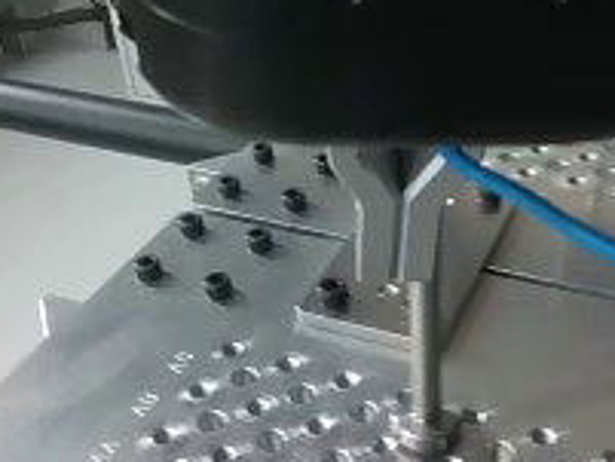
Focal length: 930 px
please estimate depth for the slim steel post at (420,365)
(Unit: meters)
0.248 m

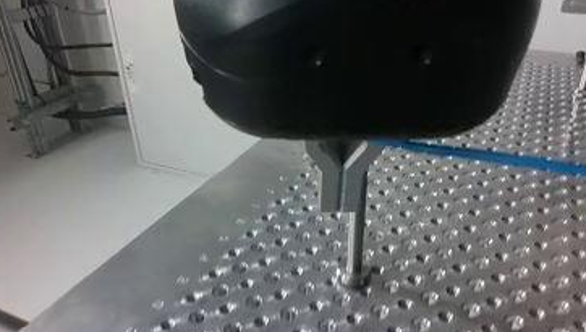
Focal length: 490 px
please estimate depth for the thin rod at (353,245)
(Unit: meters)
0.253 m

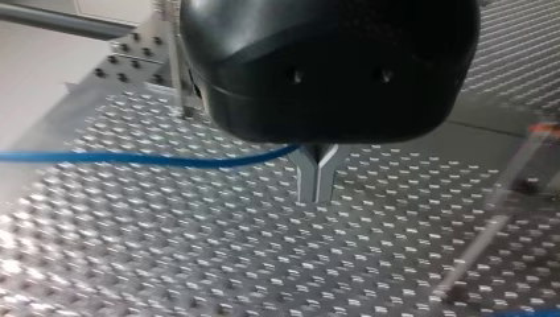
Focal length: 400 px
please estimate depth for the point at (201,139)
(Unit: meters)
0.412 m

